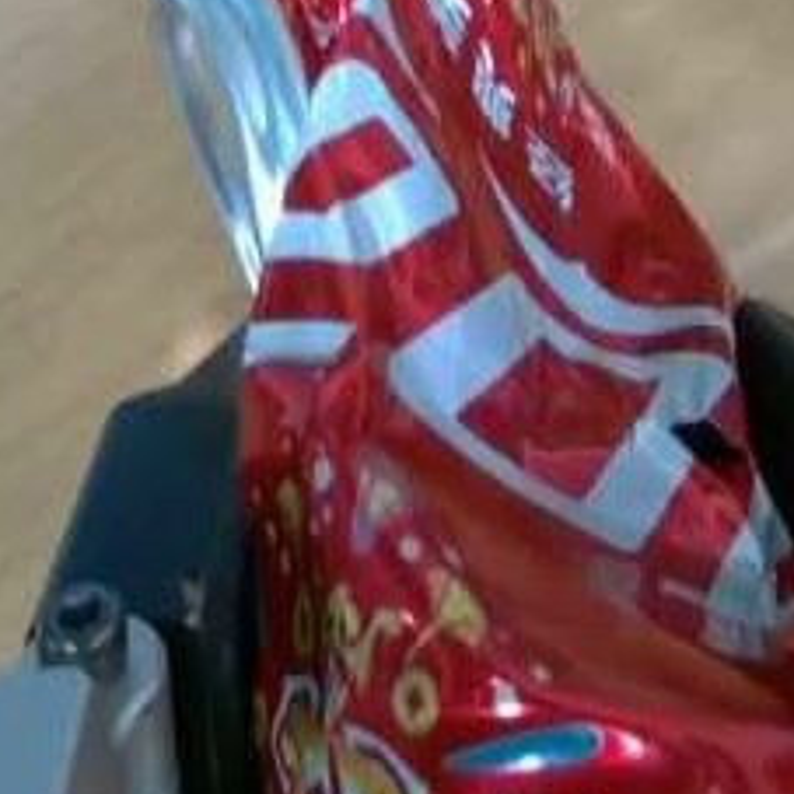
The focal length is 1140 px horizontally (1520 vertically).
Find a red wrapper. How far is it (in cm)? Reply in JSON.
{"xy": [547, 655], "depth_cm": 9.1}
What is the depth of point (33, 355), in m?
0.155
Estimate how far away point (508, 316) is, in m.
0.113
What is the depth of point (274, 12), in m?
0.125
